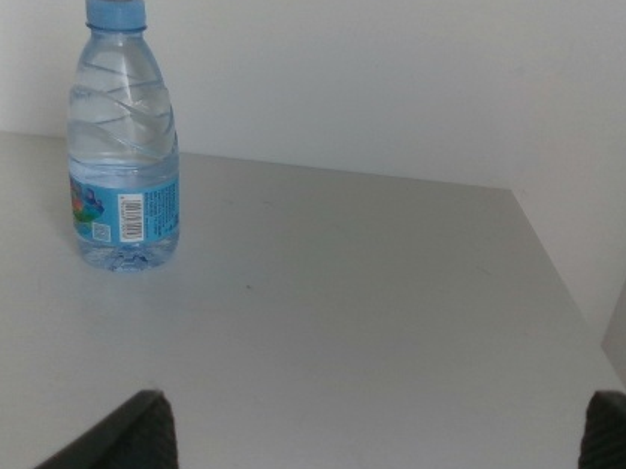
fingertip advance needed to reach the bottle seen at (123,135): 302 mm
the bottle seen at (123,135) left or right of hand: left
